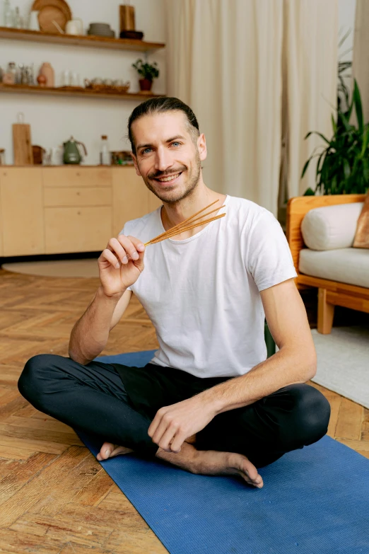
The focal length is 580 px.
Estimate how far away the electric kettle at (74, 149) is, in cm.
559.0
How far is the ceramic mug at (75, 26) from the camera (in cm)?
549.2
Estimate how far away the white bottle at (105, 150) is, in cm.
590.2
